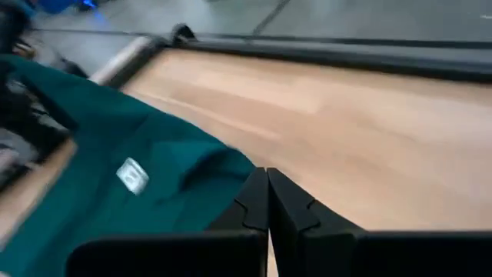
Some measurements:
A grasp on the small white tag at (x=134, y=177) requires a jaw opening of about 3.6 cm.
Looking through the camera, the small white tag at (x=134, y=177) is about 39.3 cm away.
